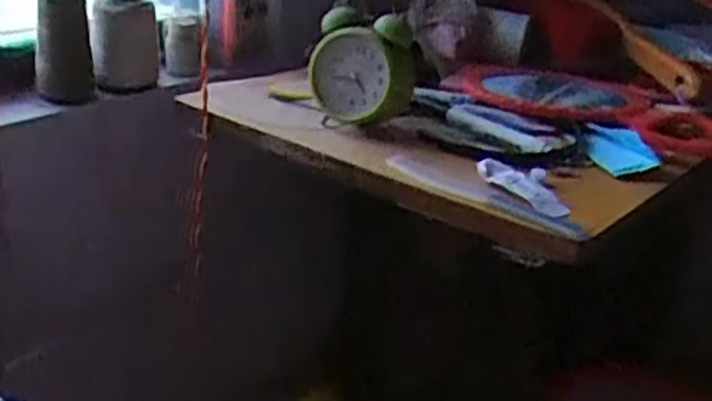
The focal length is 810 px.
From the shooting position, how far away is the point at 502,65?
0.872 m

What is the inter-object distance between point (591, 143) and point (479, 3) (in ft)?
0.899

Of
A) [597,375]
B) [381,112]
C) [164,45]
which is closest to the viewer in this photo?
[381,112]

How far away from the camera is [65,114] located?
78.0 cm

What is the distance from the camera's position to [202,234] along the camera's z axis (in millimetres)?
803

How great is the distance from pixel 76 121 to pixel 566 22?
556 mm

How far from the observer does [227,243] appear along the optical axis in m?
0.831

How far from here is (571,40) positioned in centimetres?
92.7

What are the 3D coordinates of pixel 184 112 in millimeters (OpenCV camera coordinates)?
(-161, -83, 759)

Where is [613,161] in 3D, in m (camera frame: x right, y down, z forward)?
(0.206, -0.031, 0.643)

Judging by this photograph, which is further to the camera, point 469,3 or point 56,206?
point 469,3

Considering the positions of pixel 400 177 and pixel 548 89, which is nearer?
pixel 400 177

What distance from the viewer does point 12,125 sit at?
0.741 m

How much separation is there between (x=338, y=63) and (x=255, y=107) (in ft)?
0.369

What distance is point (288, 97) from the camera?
2.530ft

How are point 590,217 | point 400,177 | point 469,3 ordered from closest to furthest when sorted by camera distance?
point 590,217, point 400,177, point 469,3

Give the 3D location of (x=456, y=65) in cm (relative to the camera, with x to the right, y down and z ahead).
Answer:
(10.5, -14.2, 84.1)

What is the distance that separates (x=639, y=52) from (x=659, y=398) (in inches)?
23.60

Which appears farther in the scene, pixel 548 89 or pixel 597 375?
pixel 597 375

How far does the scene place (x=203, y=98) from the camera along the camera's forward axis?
2.437 ft

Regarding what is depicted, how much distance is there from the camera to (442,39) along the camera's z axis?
2.773 feet

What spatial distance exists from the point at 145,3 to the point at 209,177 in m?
0.214

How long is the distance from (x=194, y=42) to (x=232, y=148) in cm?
30.5
